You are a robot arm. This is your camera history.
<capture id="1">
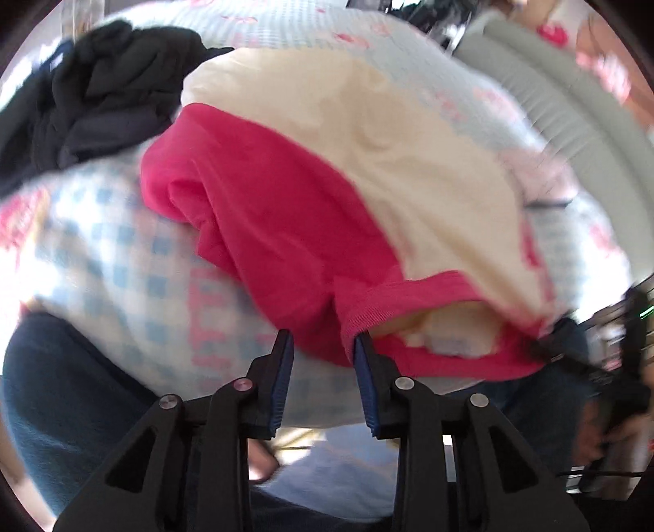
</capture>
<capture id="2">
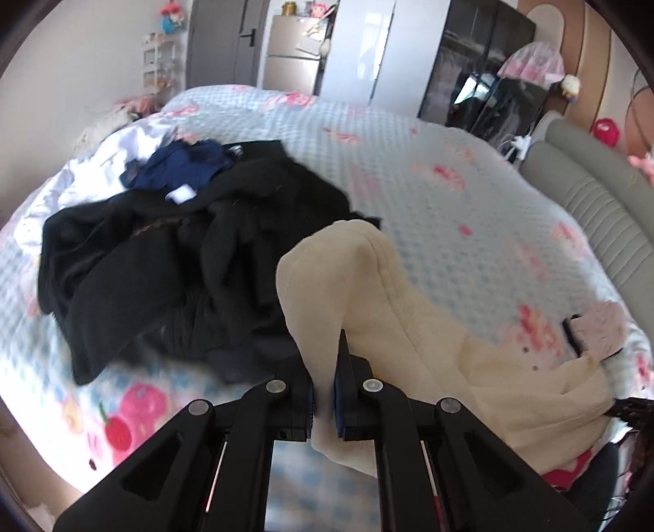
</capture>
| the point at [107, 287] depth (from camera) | 5.4 in. |
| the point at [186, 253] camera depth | 6.9 in. |
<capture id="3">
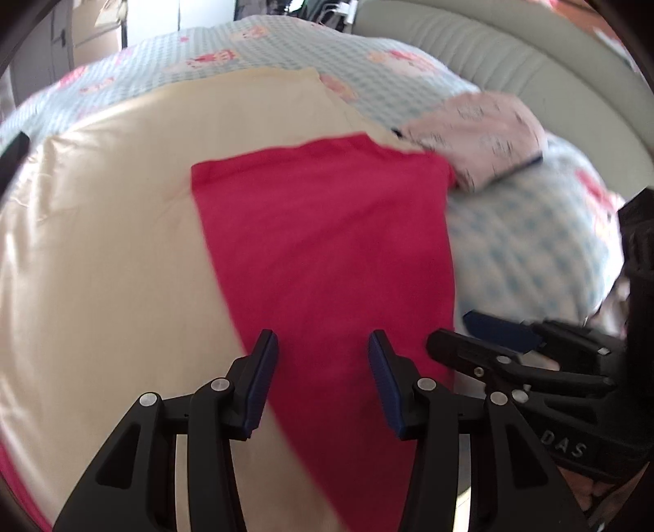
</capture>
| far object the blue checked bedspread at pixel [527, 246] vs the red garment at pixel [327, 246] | The blue checked bedspread. |
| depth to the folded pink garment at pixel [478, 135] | 8.7 in. |
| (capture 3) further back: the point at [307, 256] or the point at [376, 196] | The point at [376, 196]. |
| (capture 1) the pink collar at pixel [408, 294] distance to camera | 4.6 in. |
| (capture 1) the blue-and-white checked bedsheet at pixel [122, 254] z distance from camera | 5.6 in. |
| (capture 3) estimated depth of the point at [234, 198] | 7.1 in. |
